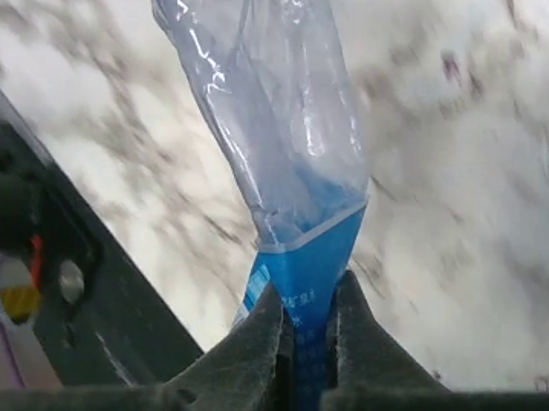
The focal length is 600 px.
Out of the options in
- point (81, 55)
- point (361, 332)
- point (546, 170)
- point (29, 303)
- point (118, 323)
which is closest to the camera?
point (361, 332)

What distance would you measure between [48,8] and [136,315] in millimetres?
268

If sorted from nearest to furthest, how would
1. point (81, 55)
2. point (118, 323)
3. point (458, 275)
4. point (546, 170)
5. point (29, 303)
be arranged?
point (546, 170), point (458, 275), point (118, 323), point (81, 55), point (29, 303)

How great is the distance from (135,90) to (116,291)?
136 mm

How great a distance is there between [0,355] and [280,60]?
50.9cm

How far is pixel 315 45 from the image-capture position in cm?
12.2

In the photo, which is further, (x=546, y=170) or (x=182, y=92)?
(x=182, y=92)

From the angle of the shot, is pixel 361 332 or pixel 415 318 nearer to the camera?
pixel 361 332

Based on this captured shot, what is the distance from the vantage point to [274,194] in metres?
0.116

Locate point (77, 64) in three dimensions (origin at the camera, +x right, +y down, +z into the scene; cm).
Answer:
(-14.7, -10.6, 47.0)

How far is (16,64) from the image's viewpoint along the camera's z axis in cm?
54.6

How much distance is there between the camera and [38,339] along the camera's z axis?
19.47 inches

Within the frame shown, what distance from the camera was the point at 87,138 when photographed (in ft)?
1.493

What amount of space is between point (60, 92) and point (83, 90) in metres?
0.035

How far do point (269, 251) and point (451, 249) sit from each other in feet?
0.483

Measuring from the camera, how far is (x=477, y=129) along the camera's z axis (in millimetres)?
237

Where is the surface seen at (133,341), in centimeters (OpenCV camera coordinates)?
(-9.1, 8.9, 40.5)

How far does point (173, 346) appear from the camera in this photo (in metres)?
0.377

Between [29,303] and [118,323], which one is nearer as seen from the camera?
[118,323]

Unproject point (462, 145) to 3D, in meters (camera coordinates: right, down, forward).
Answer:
(0.078, -0.025, 0.242)

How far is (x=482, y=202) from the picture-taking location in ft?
0.771

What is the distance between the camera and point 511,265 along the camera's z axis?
0.740 feet

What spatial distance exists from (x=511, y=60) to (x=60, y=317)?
0.375 metres
